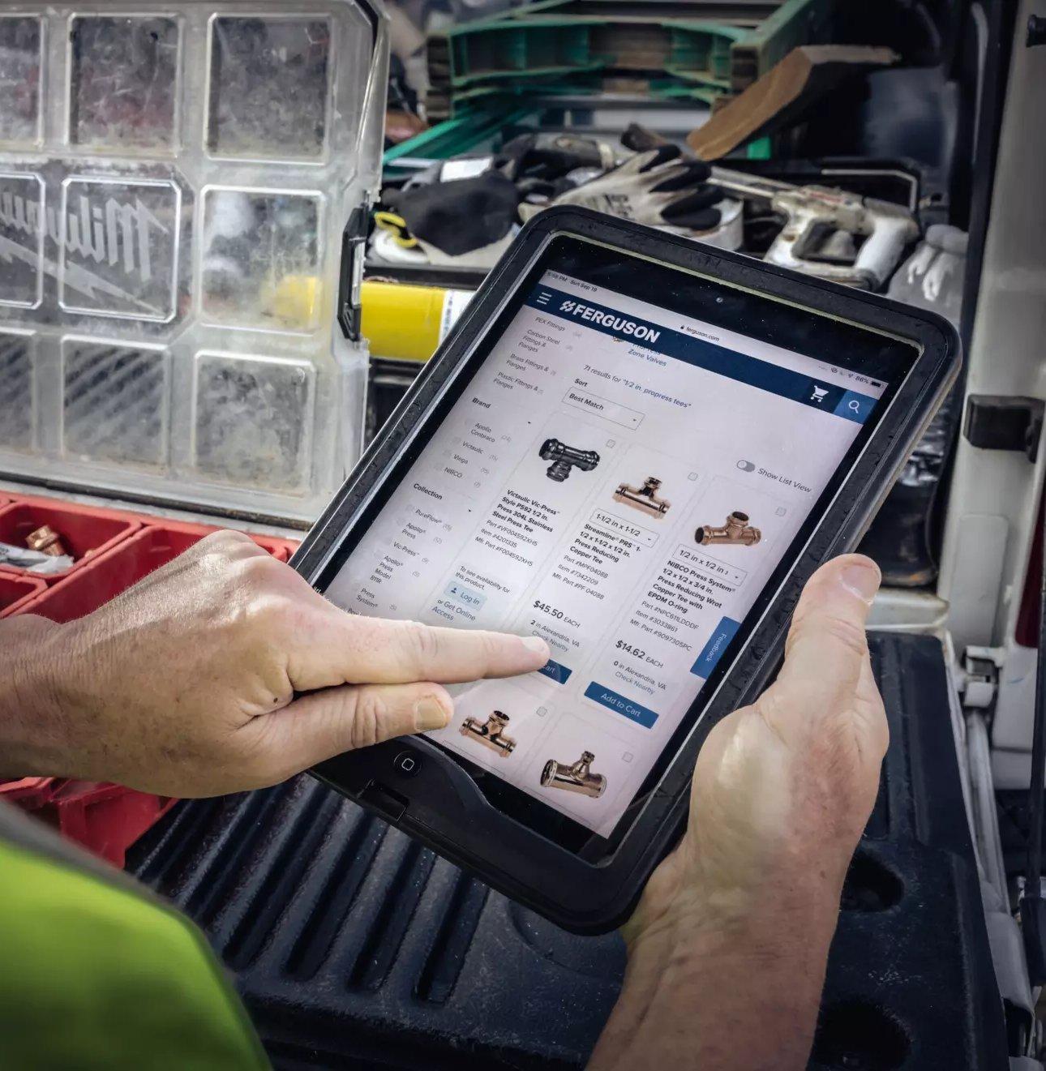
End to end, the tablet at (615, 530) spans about twenty-three centimetres.
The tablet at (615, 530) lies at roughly fifty-four centimetres from the camera.
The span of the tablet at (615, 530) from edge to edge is fifteen centimetres.
